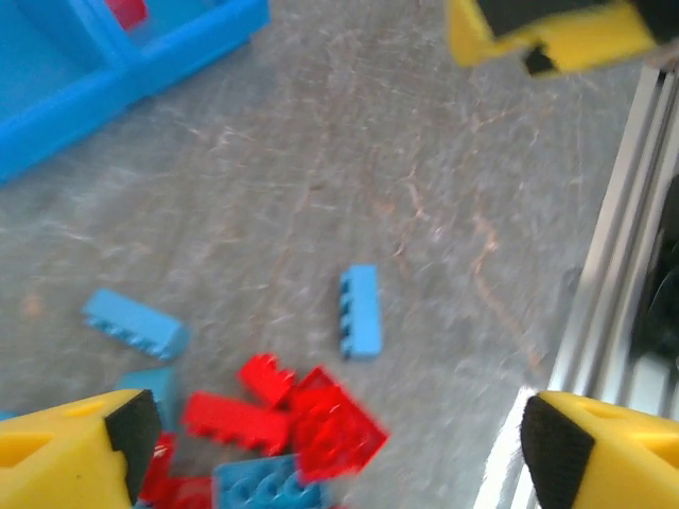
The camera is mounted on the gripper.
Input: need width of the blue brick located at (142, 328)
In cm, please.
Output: 2.6
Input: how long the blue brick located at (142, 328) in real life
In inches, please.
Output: 2.8
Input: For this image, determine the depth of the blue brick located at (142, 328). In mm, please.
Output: 270
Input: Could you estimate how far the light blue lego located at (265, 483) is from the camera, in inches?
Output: 9.5
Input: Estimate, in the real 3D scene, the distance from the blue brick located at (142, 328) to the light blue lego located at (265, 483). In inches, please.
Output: 4.9
